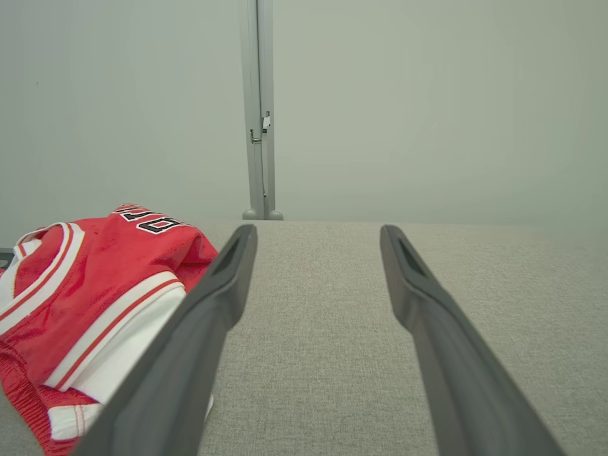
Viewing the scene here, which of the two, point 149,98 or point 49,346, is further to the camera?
point 149,98

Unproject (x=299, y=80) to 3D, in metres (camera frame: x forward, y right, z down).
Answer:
(0.650, -0.008, -0.317)

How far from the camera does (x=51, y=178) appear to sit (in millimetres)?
737

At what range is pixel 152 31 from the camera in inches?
23.68

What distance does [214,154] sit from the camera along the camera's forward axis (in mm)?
715

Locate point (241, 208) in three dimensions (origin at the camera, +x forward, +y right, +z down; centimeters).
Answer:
(77.7, -15.6, -5.1)

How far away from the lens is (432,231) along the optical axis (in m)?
0.471

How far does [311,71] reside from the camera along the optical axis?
0.642 meters

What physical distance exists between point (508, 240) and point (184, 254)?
44.4 centimetres

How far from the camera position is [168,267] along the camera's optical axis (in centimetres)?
26.2

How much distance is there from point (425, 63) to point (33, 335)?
0.737 m

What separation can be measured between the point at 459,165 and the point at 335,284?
544 mm

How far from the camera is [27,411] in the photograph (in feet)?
0.659

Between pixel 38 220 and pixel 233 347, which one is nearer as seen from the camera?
pixel 233 347

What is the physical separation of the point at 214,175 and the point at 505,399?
0.743 metres

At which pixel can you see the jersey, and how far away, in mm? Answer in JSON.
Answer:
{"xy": [85, 285], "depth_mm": 228}

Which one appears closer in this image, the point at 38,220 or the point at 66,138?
the point at 66,138

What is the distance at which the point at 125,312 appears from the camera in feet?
0.731
